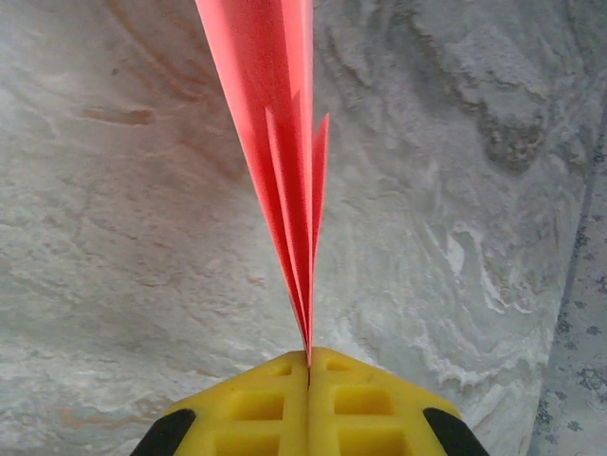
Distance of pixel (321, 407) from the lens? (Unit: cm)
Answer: 6.4 centimeters
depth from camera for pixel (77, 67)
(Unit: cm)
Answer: 12.9 centimeters
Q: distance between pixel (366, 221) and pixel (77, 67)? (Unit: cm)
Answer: 15.7 centimeters
